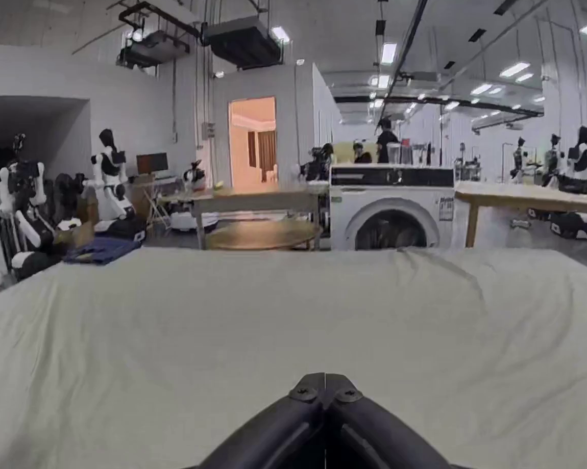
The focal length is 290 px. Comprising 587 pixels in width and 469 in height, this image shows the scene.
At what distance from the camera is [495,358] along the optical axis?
0.347m

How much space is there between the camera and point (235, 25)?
4.280 m

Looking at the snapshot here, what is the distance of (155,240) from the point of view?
371.6 centimetres

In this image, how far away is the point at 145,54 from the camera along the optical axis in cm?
467.4

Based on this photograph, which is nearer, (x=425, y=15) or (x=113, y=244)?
(x=113, y=244)

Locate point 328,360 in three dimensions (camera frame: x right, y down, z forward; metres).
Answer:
(0.051, 0.192, 0.411)

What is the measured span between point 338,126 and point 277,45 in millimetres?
3132

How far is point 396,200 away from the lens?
4.074 ft

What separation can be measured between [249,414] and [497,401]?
1.056ft

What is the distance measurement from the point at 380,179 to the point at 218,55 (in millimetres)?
5260

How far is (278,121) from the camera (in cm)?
606.8

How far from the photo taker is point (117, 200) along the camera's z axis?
11.166ft

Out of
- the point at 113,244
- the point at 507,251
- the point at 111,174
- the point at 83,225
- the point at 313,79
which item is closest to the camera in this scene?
the point at 507,251

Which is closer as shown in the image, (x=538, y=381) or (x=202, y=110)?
(x=538, y=381)

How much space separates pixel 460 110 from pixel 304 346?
849.4cm

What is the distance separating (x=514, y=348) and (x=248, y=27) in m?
5.574

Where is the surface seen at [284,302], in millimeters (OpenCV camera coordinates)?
(-21, 146, 617)

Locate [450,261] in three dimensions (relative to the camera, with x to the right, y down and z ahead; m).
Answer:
(0.452, 0.075, 0.753)

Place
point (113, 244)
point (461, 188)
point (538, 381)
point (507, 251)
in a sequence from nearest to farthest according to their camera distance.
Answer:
point (538, 381), point (507, 251), point (113, 244), point (461, 188)

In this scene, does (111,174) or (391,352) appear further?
(111,174)

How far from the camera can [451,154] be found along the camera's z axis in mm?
6882

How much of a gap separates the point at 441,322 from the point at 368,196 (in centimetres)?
86.5

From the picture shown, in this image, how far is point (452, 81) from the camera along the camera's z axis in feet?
23.194
